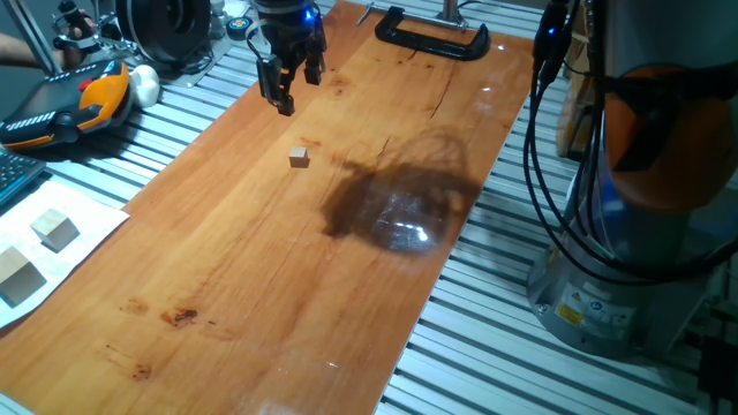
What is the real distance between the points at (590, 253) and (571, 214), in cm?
6.0
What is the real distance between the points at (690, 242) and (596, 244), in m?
0.109
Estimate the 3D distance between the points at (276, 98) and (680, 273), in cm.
58.7
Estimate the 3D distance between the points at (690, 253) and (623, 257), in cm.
8.6
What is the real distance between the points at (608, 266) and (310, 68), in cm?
52.8
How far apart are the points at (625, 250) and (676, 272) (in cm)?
7.2
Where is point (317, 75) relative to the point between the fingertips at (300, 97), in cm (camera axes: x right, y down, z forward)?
2.7, -3.7, 0.8
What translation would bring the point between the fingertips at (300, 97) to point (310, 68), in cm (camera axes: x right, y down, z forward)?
1.6, -4.7, 0.5
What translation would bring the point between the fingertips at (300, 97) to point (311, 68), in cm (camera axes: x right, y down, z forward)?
1.8, -4.7, 0.3
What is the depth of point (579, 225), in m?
0.691
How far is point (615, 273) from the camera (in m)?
0.662
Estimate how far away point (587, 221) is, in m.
0.684
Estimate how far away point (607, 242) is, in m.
0.664
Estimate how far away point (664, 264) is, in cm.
64.9
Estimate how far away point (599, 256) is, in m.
0.668
